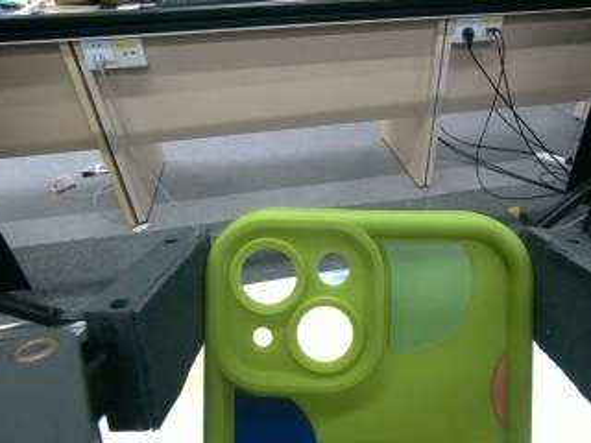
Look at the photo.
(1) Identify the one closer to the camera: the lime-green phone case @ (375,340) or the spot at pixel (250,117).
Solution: the lime-green phone case @ (375,340)
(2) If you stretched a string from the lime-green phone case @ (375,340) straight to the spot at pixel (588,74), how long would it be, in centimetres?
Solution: 186.6 centimetres
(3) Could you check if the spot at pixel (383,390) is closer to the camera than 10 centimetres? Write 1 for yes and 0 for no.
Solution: 1
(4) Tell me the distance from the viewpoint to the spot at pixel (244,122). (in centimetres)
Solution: 148.9 centimetres
